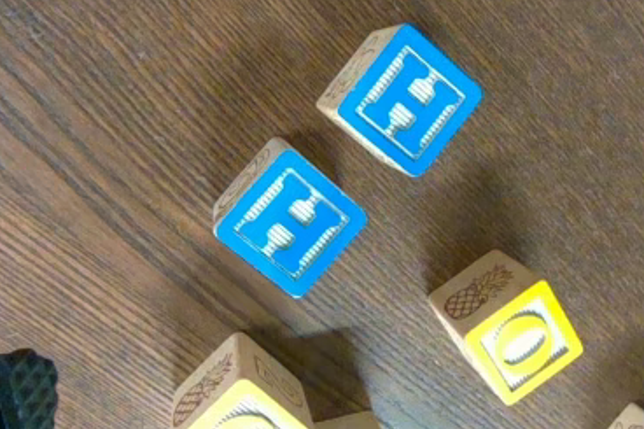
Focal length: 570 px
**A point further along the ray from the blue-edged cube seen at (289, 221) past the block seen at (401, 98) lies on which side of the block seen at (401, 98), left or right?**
right

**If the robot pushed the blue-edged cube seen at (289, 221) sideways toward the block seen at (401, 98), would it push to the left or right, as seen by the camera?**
right

